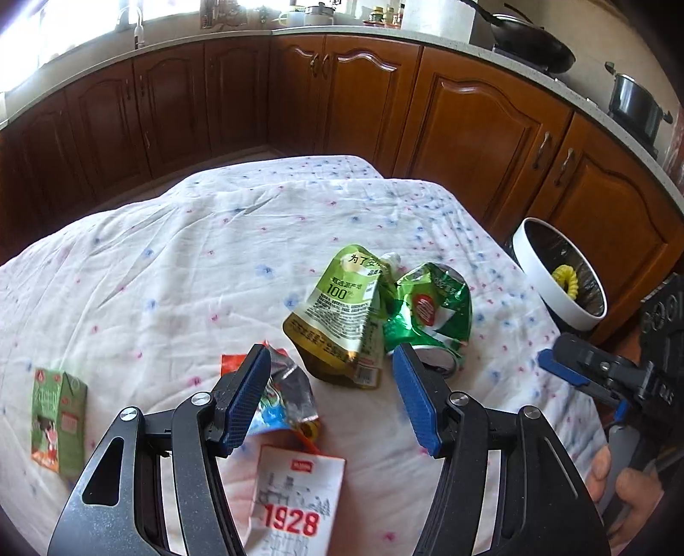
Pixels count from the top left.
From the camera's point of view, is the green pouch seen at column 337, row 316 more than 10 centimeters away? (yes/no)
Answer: Yes.
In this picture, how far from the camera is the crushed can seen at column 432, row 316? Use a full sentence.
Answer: The crushed can seen at column 432, row 316 sits 18.1 centimeters from the camera.
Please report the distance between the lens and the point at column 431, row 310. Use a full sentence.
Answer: Looking through the camera, the point at column 431, row 310 is about 18.2 centimeters away.
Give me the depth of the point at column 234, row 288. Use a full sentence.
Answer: The distance between the lens and the point at column 234, row 288 is 21.3 centimeters.
